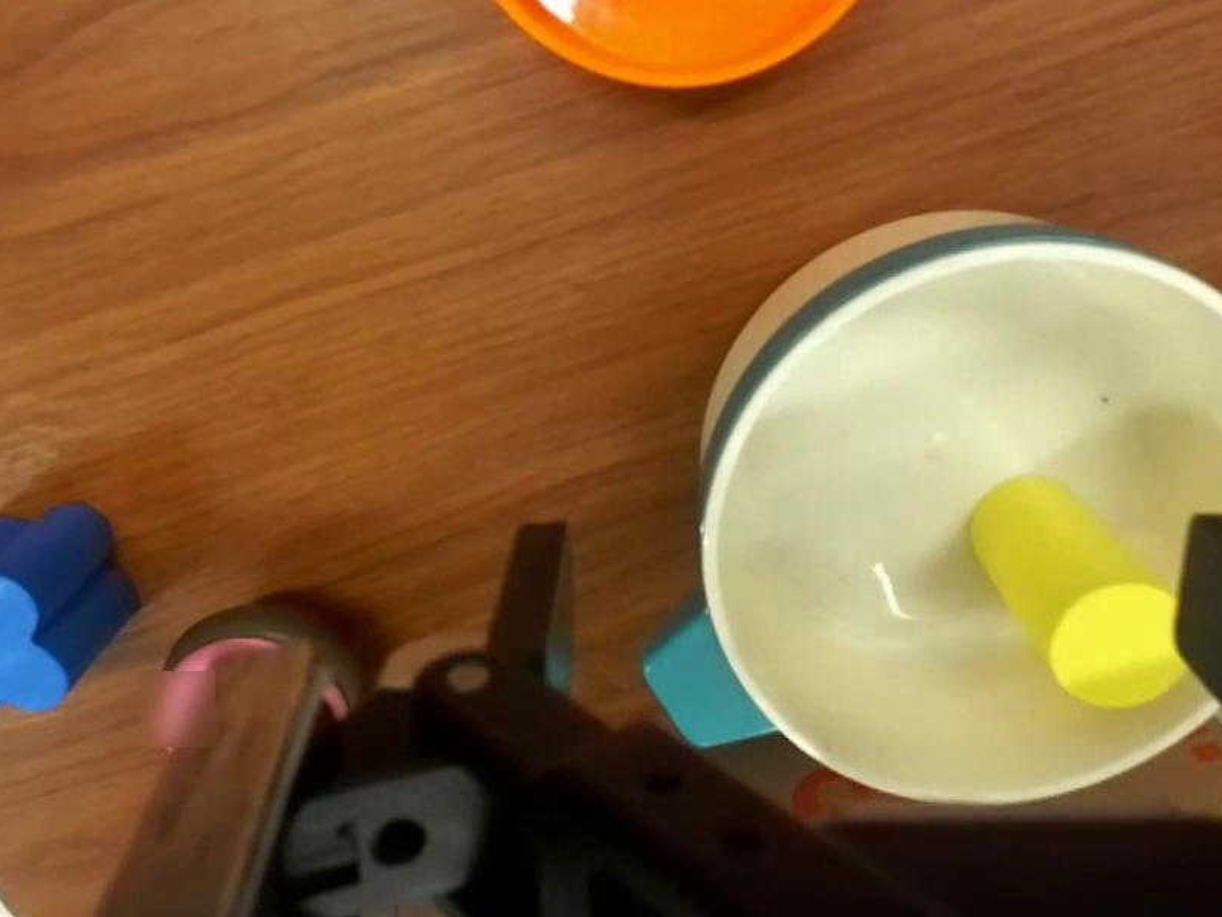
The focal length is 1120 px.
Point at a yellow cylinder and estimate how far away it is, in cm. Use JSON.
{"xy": [1089, 602], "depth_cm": 23.3}
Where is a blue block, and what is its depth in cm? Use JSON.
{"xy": [17, 605], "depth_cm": 25.1}
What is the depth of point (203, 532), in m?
0.29
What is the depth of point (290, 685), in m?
0.11
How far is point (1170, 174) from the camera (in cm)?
26.4
